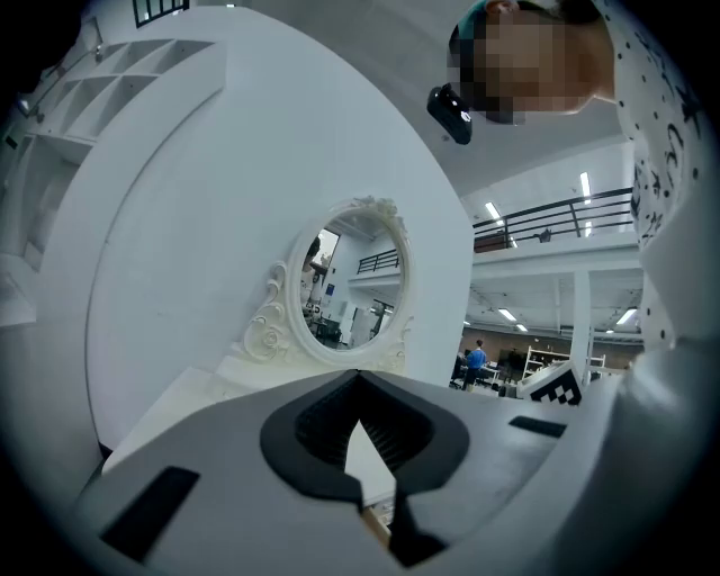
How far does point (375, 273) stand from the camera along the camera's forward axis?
0.726m

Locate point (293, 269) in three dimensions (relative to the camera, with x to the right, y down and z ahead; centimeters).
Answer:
(-21.0, -6.0, 51.6)

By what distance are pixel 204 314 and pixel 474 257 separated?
12.884 feet

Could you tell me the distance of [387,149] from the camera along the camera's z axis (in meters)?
0.761

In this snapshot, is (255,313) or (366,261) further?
(366,261)

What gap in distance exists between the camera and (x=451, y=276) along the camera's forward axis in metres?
0.992

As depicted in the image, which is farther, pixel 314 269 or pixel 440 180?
pixel 440 180

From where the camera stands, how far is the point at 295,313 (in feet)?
1.693

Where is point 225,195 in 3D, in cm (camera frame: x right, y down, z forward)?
(-45.1, -31.6, 44.4)

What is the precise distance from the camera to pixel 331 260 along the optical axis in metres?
0.623

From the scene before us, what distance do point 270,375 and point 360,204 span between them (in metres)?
0.673

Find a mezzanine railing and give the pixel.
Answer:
(563, 214)

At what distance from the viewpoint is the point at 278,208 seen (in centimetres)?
52.6

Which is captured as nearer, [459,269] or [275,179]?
[275,179]

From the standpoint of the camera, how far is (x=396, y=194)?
0.774 metres

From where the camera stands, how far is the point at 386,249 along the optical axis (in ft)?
2.481

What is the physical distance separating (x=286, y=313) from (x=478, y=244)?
411.4 cm

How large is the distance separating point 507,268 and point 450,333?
97.42 inches
